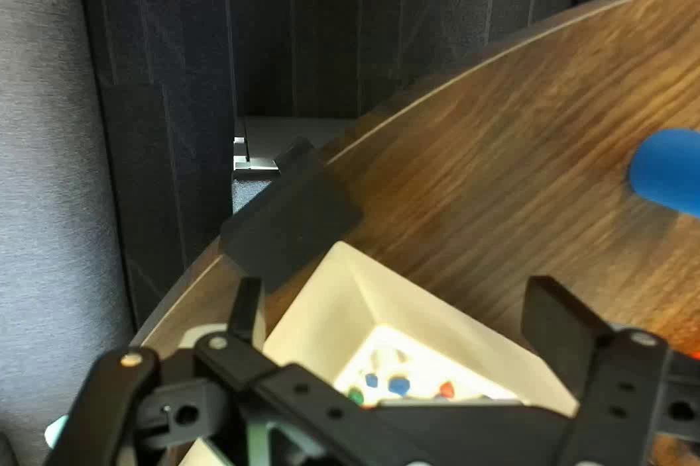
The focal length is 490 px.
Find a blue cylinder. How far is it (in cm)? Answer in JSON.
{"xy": [677, 169], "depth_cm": 17.5}
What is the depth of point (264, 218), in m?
0.186
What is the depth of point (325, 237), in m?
0.191
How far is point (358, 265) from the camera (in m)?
0.184
